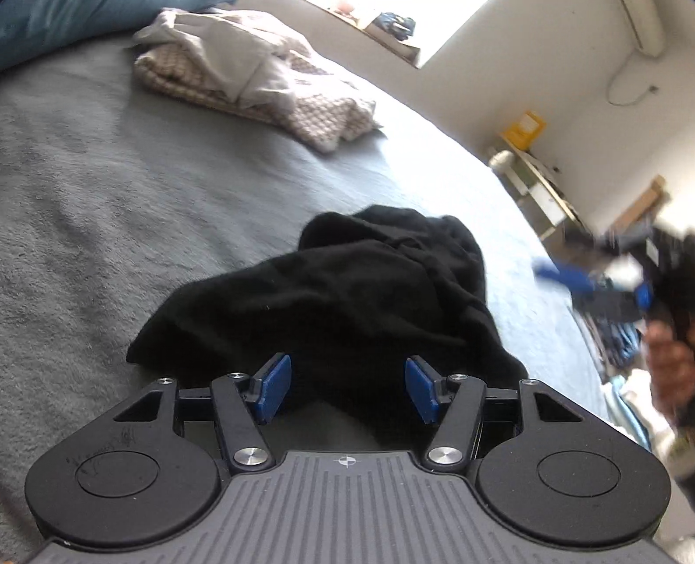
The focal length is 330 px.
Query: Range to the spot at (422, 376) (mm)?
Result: roughly 111 mm
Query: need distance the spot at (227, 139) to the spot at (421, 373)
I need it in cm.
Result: roughly 30.7 cm
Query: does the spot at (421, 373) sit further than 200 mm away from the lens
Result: no
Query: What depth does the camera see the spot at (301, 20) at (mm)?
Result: roughly 1187 mm
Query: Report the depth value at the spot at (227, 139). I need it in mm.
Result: roughly 308 mm
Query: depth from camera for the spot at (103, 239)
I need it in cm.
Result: roughly 17.2 cm
